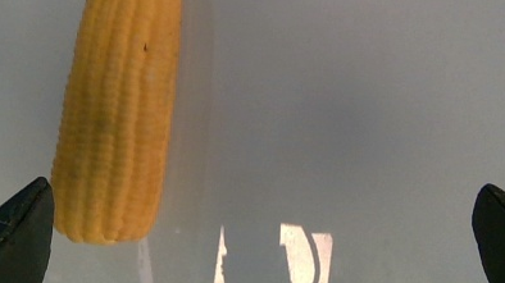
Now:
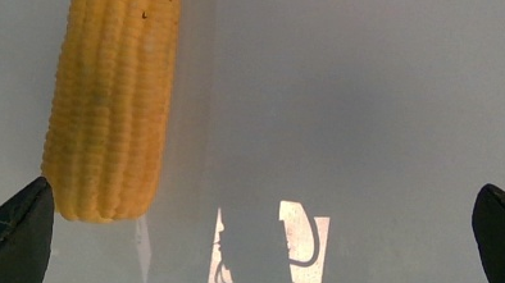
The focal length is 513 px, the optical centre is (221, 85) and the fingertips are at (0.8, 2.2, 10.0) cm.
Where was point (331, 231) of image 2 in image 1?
[332, 251]
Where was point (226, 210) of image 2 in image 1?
[228, 233]
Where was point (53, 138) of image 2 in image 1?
[60, 164]
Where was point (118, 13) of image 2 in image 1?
[121, 46]
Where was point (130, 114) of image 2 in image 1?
[132, 140]
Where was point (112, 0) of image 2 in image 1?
[115, 34]
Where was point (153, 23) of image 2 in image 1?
[154, 55]
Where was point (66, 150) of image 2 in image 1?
[72, 175]
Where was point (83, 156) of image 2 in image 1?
[89, 181]
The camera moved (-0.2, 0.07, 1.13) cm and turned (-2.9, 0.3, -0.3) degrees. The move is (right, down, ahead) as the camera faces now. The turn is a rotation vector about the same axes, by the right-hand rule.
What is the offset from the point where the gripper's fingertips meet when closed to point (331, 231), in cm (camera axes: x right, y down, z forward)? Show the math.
In image 1: (332, 251)
Lens distortion: small
Corrected for the turn = (332, 251) rotated by (2.9, -0.3, 0.3) degrees = (327, 223)
Parallax in y = 223 - 231 = -8 px, too small to triangulate
Estimated depth ≈ 24.8 cm
Right of the camera = (x - centre x) · depth / focal length = (331 - 221) · 24.8 / 513 = 5.3 cm
Down from the camera = (y - centre y) · depth / focal length = (231 - 85) · 24.8 / 513 = 7.1 cm
From the fingertips = (right, down, depth) - fingertips = (5.3, 7.1, 24.8) - (0.8, 2.2, 10.0) = (4.5, 4.9, 14.8) cm
Between the fingers? no
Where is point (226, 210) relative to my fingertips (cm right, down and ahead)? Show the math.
In image 1: (228, 233)
Lens distortion: small
Corrected for the turn = (228, 233) rotated by (2.9, -0.3, 0.3) degrees = (225, 205)
Parallax in y = 205 - 210 = -5 px, too small to triangulate
Estimated depth ≈ 25.0 cm
Right of the camera = (x - centre x) · depth / focal length = (226 - 221) · 25.0 / 513 = 0.2 cm
Down from the camera = (y - centre y) · depth / focal length = (210 - 85) · 25.0 / 513 = 6.1 cm
From the fingertips = (right, down, depth) - fingertips = (0.2, 6.1, 25.0) - (0.8, 2.2, 10.0) = (-0.6, 3.9, 15.0) cm
Between the fingers? no
